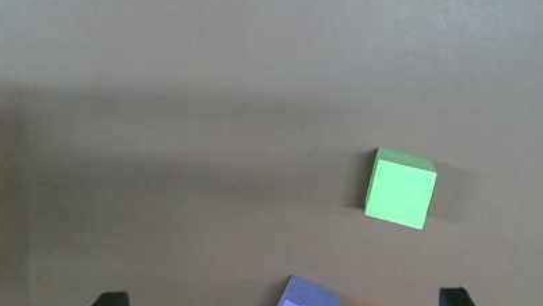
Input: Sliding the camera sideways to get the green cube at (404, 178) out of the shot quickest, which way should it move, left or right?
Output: left
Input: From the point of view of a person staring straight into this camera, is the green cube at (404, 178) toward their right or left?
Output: left
